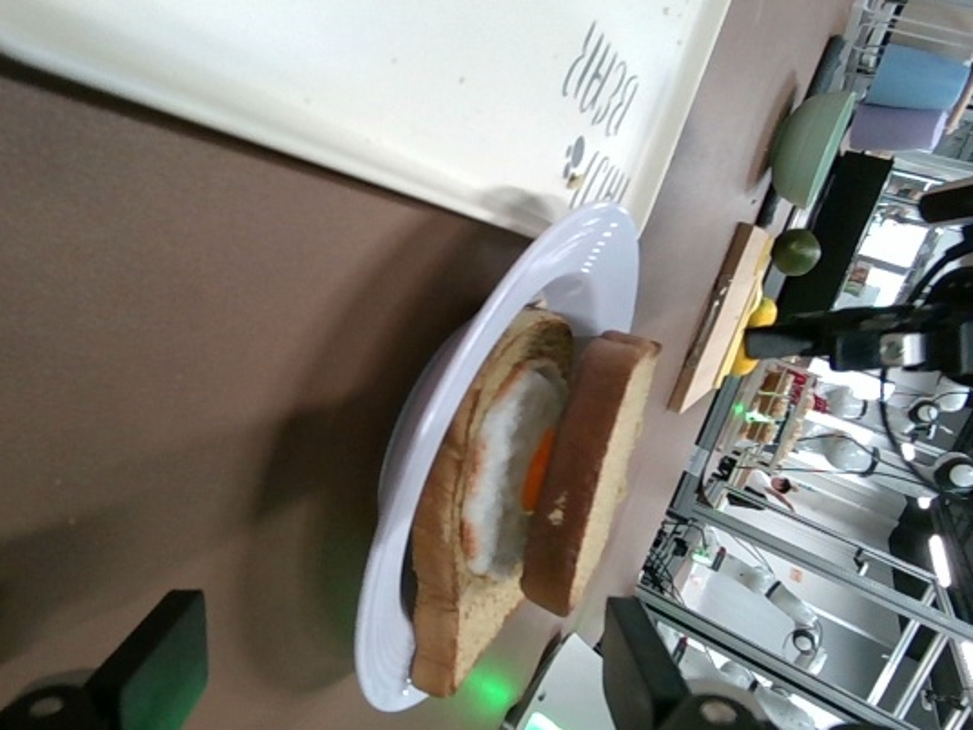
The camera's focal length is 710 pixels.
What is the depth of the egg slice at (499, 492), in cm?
27.4
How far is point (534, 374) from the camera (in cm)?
27.6
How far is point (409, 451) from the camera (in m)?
0.202
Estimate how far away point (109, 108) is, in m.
0.121
